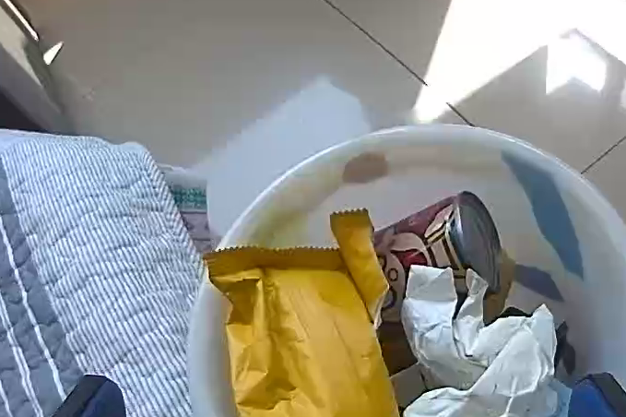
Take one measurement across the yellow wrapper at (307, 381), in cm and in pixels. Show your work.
Physical size ≈ 5.9 cm
Opposite edges: (235, 397), (384, 366)
Size in pixels = √((384 − 235)² + (397 − 366)²) = 152 px
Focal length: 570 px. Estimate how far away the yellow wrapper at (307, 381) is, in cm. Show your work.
Distance from the camera = focal length × physical size ÷ size in pixels = 570 × 5.9 ÷ 152 = 22.1 cm
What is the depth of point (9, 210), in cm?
34.9
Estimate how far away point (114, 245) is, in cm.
32.1
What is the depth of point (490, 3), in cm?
70.6
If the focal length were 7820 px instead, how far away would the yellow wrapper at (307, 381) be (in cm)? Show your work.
Distance from the camera = focal length × physical size ÷ size in pixels = 7820 × 5.9 ÷ 152 = 303.5 cm
